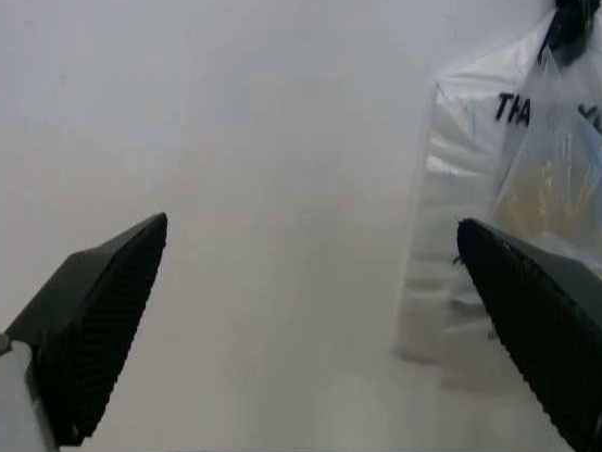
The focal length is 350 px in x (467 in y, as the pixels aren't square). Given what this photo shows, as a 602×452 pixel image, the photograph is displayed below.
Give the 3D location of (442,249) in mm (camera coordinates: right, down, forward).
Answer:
(180, 22, 456)

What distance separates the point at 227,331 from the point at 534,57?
0.467 metres

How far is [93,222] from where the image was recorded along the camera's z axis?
0.459 m

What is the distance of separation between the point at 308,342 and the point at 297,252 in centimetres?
10.1

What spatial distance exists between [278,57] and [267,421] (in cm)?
38.4

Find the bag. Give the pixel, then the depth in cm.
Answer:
[567,166], 45.1 cm

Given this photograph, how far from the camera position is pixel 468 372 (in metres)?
0.510

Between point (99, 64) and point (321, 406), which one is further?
point (321, 406)

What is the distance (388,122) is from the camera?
0.445 meters

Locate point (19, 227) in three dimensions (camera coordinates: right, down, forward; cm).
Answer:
(-38.7, 0.2, 45.7)

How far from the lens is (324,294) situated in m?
0.486

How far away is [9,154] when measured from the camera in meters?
0.438

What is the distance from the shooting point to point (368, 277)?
48.2cm

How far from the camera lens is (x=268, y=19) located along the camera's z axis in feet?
1.372

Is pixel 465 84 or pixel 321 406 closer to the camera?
pixel 465 84

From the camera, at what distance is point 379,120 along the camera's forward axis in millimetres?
444

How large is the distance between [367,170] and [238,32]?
0.674 ft
